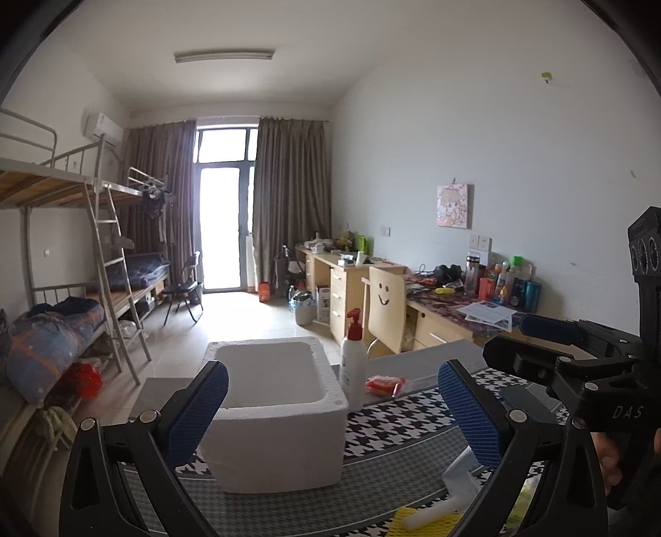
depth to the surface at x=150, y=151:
104.7 in
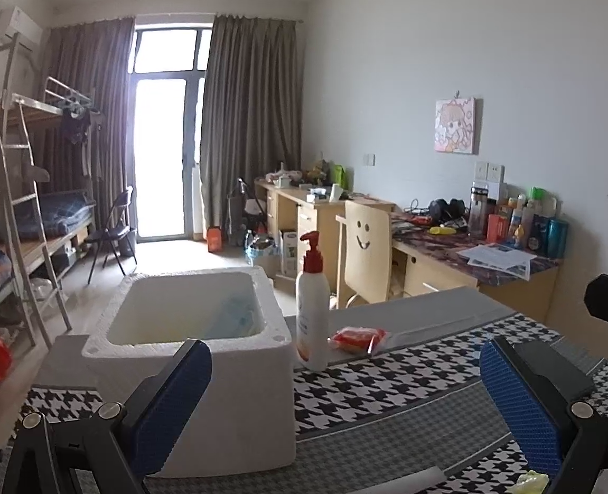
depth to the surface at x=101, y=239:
99.9 in
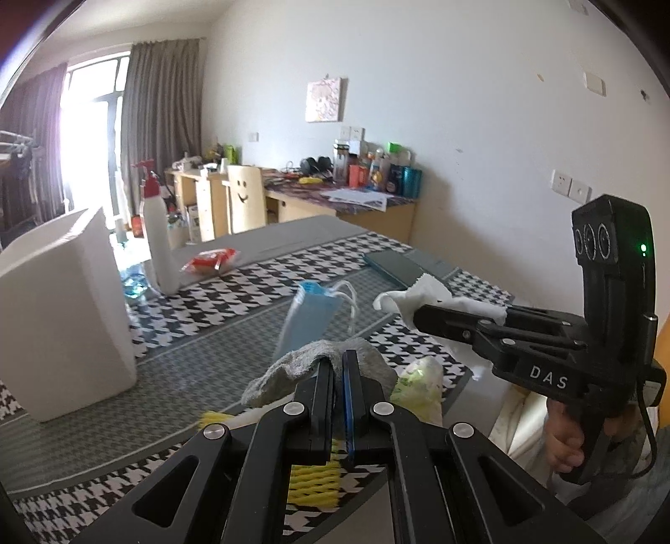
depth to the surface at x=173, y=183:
92.1 in
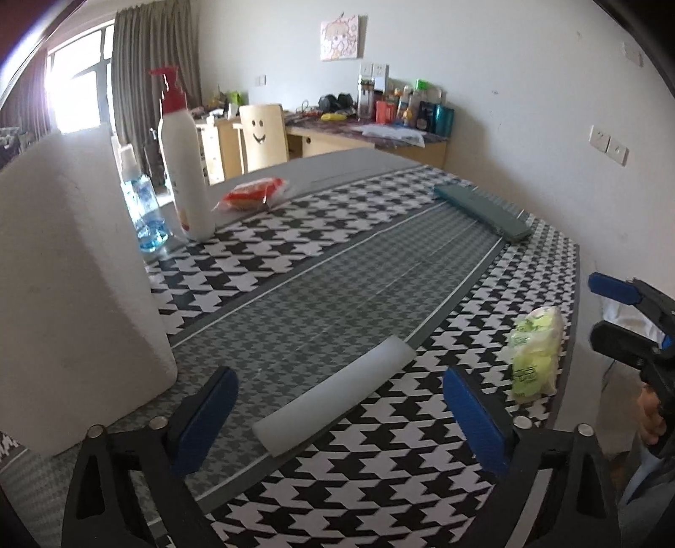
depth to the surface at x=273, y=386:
5.8 in
